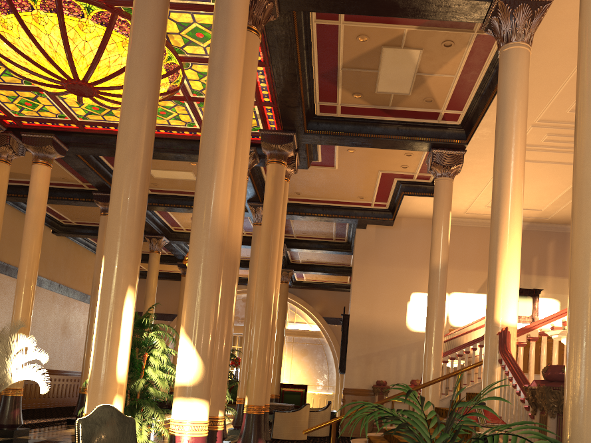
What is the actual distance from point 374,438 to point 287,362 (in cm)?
1740

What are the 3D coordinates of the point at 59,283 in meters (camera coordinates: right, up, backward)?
(-8.25, -2.21, -20.90)

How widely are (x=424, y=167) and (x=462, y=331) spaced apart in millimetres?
3939

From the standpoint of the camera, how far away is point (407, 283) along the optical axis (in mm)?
16204

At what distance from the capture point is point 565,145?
1147 centimetres

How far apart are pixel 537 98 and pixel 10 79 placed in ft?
29.3

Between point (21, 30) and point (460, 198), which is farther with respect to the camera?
point (460, 198)

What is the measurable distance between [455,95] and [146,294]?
12565 millimetres

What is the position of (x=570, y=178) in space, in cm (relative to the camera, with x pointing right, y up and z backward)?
(614, 96, -1299)

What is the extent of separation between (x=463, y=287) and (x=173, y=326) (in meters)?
15.7

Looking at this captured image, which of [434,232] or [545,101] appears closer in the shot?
[545,101]

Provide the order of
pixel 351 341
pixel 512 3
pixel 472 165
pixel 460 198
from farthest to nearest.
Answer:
pixel 351 341 > pixel 460 198 > pixel 472 165 > pixel 512 3

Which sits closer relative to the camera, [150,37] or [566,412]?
[566,412]

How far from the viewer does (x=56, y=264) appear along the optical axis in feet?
67.9

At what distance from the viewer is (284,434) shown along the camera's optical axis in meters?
13.1

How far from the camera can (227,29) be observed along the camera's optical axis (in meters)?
6.29

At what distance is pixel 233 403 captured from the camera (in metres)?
23.5

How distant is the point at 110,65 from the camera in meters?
9.12

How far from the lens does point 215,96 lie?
6104 mm

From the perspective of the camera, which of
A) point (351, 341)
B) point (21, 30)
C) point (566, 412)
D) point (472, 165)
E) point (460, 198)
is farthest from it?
point (351, 341)

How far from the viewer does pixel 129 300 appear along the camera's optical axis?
5.67 meters

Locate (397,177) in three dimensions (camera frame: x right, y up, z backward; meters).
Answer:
(2.34, 0.99, -13.56)

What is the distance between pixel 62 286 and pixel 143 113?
16.8 meters
